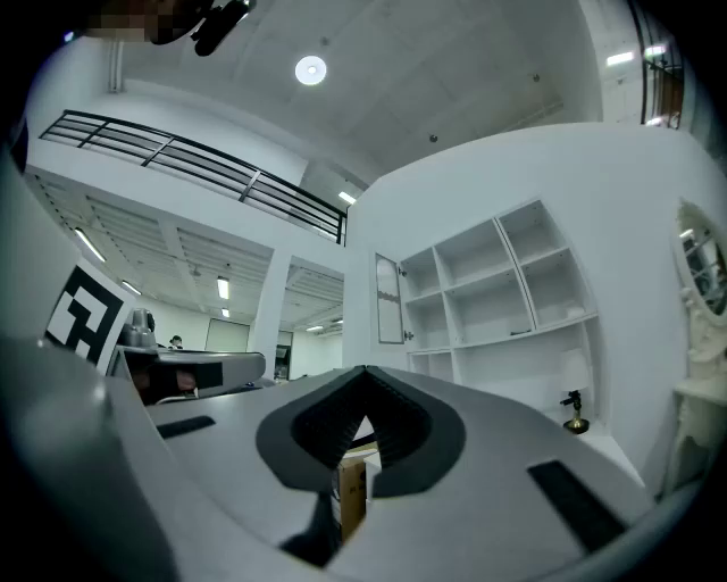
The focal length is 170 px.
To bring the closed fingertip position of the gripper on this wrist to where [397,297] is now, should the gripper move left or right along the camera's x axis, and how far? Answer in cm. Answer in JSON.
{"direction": "right", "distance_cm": 20.6}

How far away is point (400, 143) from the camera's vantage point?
383.1 cm

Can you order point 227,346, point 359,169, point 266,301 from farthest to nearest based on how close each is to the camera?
point 227,346 > point 359,169 > point 266,301

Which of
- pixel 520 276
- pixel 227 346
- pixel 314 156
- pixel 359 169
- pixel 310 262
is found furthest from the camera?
pixel 227 346

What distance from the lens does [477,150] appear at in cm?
122.1

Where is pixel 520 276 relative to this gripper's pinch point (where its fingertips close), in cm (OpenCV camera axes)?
(72.8, -9.3, 53.6)

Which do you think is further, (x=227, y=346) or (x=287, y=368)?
(x=287, y=368)

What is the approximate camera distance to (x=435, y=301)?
1.111 m

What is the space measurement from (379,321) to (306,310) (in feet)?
14.710

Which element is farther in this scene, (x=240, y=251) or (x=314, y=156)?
(x=314, y=156)

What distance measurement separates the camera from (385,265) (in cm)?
112.5

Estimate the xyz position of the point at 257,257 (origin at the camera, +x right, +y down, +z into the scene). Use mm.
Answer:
(-1762, -453, 2494)

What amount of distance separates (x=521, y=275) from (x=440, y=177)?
54.32 inches

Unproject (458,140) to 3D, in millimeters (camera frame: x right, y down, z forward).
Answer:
(2293, -3616, 3215)

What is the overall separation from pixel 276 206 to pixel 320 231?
33.57 inches

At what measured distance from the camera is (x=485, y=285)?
87.3 centimetres

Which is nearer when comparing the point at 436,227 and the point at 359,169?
the point at 436,227

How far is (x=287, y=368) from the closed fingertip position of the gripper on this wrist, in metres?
7.950

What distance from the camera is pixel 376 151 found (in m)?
4.077

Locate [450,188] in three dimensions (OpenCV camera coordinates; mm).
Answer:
(789, -913, 1394)

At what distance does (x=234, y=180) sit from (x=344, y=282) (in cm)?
222.8

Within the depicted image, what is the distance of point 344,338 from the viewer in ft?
6.590

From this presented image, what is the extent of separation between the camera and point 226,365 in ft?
0.337

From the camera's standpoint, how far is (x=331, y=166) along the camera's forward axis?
353.5 centimetres

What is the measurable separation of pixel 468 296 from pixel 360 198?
252.5cm

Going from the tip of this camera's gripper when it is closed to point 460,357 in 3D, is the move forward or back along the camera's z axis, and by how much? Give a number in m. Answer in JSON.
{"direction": "forward", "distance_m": 0.741}

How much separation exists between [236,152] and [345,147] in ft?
8.723
